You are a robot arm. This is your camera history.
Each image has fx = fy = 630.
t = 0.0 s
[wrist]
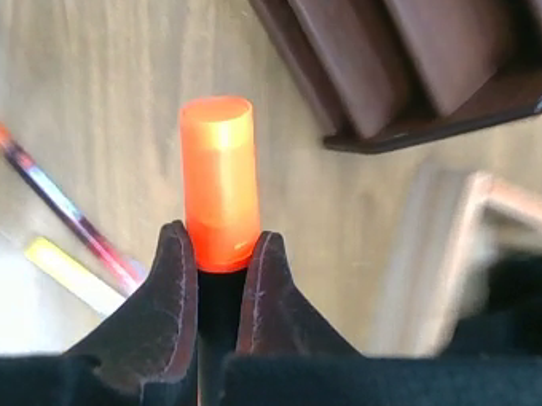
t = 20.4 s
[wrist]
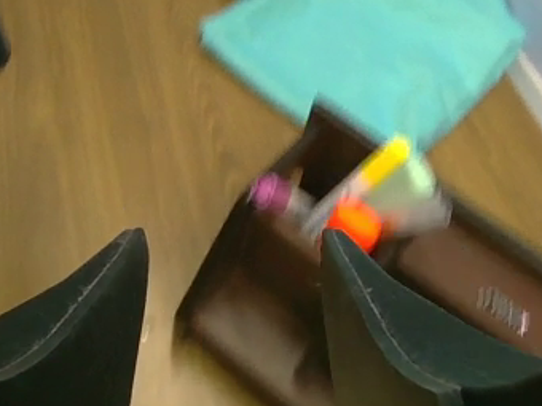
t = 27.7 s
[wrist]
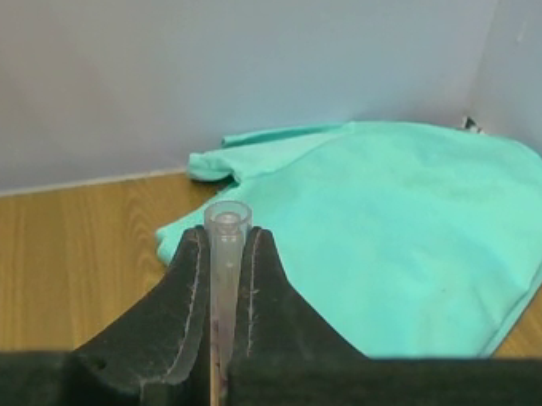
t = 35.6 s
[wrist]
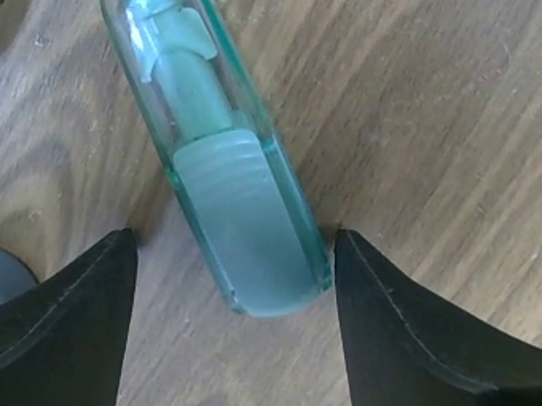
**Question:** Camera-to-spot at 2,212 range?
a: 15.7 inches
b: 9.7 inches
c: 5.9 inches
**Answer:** c

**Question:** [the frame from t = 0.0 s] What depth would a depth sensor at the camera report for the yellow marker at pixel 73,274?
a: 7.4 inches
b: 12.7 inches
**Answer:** b

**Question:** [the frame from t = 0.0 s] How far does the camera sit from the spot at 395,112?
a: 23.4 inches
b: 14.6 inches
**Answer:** b

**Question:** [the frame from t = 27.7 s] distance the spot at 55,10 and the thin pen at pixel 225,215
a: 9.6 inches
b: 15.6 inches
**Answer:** b

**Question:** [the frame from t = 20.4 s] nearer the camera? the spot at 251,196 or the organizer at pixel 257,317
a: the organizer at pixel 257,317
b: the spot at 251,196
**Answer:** b

